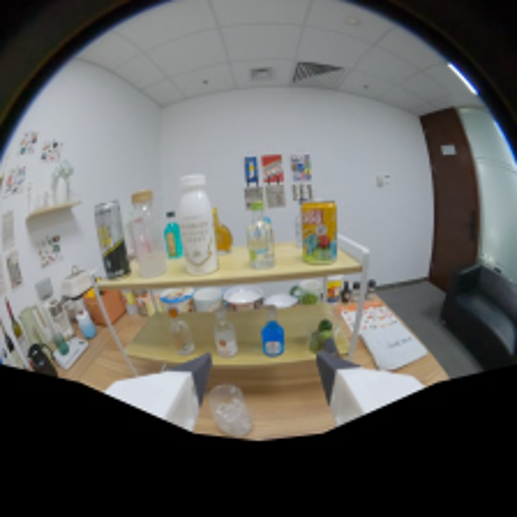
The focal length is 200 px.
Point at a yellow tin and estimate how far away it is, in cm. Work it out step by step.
Location: (319, 231)
Edges: (318, 201), (318, 261)
Size in the image = 261 - 201 = 60 px
Real size ≈ 8.6 cm
Distance = focal length × real size / size in the image = 200 × 8.6 / 60 = 28.7 cm
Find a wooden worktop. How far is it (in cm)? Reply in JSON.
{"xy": [289, 407], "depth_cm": 36.1}
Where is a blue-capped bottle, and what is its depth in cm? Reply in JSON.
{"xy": [273, 338], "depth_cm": 32.6}
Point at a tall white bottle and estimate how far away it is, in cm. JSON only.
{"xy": [197, 225], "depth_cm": 27.3}
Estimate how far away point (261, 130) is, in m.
1.789
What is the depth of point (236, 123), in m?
1.766
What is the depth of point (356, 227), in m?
2.060
